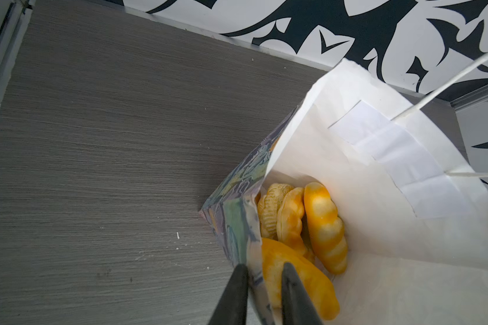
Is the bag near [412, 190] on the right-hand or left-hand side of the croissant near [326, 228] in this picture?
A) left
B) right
B

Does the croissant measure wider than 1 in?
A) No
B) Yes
B

